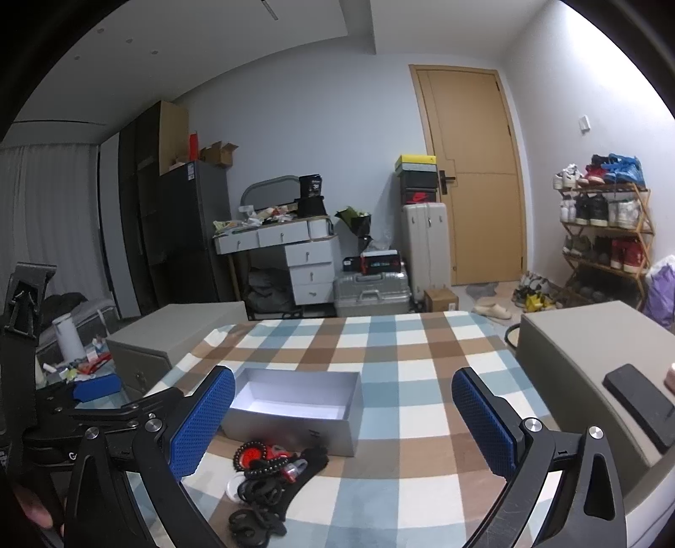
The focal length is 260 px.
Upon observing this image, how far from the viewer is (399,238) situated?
2.167 meters

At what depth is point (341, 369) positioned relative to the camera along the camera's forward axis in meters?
0.458

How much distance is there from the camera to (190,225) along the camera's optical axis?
72.88 inches

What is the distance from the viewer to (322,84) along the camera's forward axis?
181.6 cm

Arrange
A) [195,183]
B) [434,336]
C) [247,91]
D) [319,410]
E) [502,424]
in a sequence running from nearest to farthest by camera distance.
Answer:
1. [502,424]
2. [319,410]
3. [434,336]
4. [195,183]
5. [247,91]

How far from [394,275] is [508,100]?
213.2cm

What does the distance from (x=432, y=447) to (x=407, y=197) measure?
5.636 feet

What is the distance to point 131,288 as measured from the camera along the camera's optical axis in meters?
2.219

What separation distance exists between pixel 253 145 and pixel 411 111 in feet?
4.844

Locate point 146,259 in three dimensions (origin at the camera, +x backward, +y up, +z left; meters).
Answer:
(-2.089, 0.346, 2.050)

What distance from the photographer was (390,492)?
0.208 m

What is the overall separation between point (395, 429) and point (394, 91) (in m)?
2.477

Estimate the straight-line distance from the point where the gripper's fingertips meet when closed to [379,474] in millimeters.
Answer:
197

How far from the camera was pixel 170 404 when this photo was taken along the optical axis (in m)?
0.129

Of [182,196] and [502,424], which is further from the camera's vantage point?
[182,196]

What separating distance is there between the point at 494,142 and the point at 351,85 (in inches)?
54.56

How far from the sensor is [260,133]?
6.624 ft

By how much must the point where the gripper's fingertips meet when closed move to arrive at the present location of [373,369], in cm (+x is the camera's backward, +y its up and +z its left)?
(-31.8, -9.9, -4.8)

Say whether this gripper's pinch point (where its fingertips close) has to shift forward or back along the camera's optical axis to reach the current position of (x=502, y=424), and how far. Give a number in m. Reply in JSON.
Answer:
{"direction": "back", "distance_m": 0.063}

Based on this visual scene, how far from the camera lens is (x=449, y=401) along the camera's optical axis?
33.1 centimetres

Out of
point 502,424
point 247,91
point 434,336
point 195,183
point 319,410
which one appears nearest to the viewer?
point 502,424

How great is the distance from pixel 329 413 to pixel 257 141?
246.5 centimetres

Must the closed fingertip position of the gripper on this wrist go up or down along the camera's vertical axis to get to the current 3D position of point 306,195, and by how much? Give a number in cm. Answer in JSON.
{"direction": "up", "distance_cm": 73.7}

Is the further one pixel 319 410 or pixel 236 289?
pixel 236 289

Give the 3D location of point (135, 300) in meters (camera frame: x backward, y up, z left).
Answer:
(-2.256, -0.084, 2.389)

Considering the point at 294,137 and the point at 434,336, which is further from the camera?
the point at 294,137

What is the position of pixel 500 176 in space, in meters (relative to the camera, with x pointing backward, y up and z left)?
(-1.864, 1.048, -1.398)
